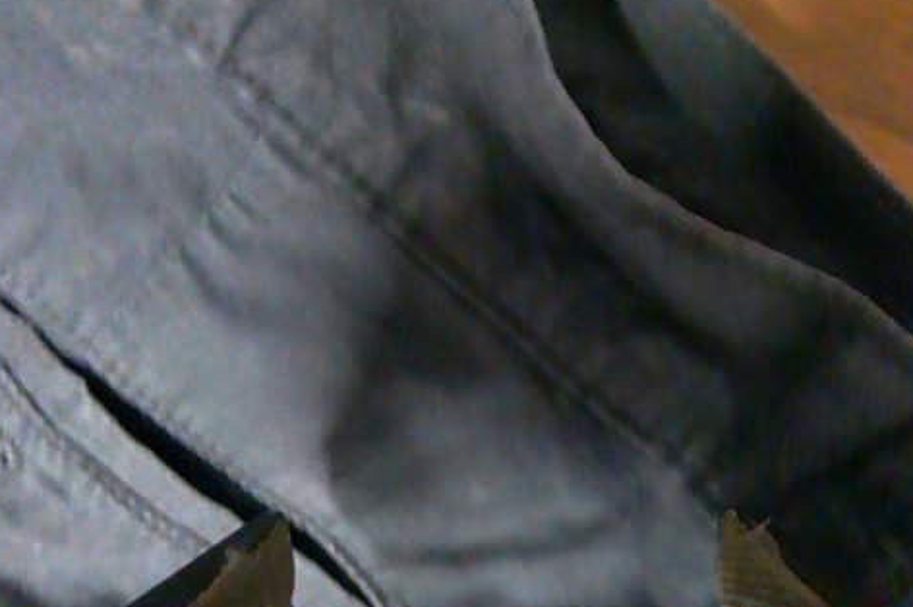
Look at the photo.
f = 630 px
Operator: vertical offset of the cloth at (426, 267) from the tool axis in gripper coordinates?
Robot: 0.029 m up
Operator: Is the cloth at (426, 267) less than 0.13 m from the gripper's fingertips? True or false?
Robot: true
